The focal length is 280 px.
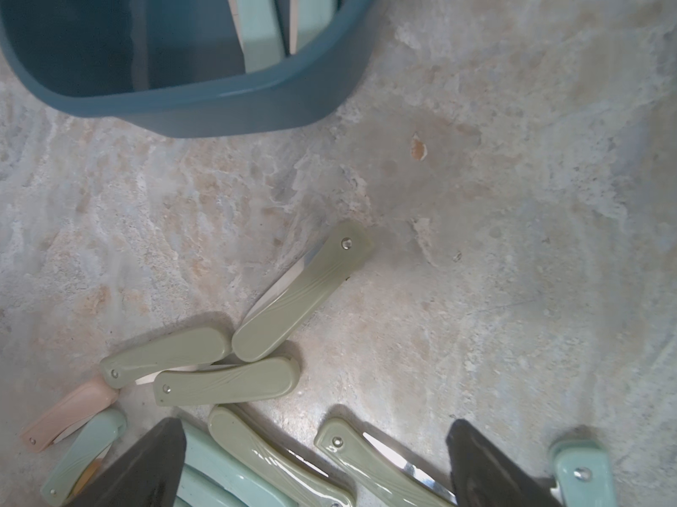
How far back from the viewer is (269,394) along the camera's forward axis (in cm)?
16.2

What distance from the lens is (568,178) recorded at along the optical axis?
0.471ft

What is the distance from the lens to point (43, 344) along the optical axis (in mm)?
199

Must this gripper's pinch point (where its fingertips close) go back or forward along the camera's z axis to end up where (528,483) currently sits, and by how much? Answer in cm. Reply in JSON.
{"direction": "back", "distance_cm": 2.5}

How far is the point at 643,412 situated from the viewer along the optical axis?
141 millimetres

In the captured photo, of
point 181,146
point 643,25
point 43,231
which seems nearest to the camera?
point 643,25

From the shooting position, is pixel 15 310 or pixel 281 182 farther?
pixel 15 310

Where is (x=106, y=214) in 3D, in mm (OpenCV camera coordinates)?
(-162, -25, 185)

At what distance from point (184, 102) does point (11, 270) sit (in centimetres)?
23.5

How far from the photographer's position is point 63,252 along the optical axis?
0.631ft

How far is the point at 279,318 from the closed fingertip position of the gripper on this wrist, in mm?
80

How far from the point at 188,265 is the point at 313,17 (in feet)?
0.48

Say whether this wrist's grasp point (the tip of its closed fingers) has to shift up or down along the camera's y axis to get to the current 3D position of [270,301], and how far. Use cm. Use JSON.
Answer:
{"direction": "up", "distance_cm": 2.7}

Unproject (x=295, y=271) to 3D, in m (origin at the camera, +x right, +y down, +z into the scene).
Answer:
(-0.026, 0.010, 0.166)

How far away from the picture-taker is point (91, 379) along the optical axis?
186mm

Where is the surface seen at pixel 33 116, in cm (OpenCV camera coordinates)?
(-22.2, -9.3, 19.2)

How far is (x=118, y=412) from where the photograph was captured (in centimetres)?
18.6

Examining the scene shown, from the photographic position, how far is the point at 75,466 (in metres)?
0.19

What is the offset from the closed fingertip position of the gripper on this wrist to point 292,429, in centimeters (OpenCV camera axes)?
(-2.1, 4.7, 7.7)

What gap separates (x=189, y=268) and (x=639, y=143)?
9.32 inches

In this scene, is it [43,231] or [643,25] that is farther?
[43,231]

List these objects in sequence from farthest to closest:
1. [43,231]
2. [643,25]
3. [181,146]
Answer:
[43,231], [181,146], [643,25]

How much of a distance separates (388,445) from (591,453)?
0.09 meters

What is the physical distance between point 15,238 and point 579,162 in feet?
1.20

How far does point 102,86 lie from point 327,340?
181mm

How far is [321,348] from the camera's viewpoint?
0.543ft
